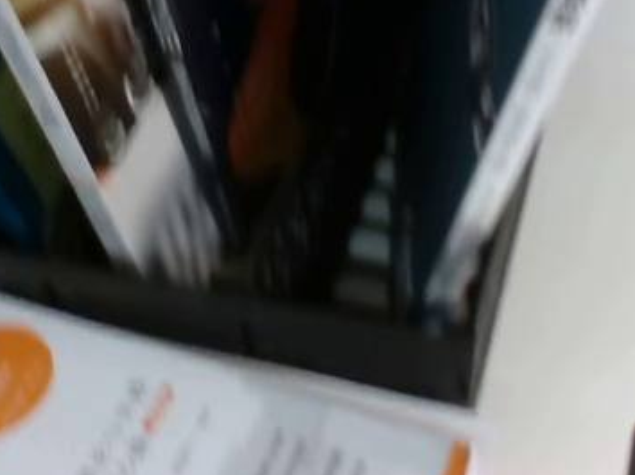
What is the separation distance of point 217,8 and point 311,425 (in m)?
0.163

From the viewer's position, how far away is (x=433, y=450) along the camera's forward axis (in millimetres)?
378

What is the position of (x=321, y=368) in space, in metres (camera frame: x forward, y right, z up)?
(0.408, 0.002, -0.049)

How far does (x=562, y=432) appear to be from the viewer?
446 mm

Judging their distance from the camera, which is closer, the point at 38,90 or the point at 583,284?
the point at 38,90

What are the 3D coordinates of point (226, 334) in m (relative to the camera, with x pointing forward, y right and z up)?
(0.407, -0.034, -0.037)

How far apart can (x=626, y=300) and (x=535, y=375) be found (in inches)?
2.26

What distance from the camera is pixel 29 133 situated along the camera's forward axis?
42.6 cm

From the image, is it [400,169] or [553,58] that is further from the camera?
[400,169]

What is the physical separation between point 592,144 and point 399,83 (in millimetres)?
100

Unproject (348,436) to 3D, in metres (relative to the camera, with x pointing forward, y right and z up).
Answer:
(0.382, 0.011, -0.070)

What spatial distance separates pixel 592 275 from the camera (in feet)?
1.618

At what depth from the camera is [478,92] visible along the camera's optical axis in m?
0.368

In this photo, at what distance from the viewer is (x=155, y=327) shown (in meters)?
0.415

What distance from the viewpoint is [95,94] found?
1.220 feet

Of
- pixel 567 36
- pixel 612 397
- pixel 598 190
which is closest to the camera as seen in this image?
pixel 567 36

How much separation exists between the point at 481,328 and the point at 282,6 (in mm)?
170

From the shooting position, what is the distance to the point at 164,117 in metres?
0.418

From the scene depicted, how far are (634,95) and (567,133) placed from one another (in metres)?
0.044

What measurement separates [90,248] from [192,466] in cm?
10.1

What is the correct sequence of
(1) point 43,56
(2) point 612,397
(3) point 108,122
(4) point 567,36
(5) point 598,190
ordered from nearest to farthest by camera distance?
(4) point 567,36
(1) point 43,56
(3) point 108,122
(2) point 612,397
(5) point 598,190

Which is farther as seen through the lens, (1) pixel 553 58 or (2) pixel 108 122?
(2) pixel 108 122

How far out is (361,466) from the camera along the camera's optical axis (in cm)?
37.5
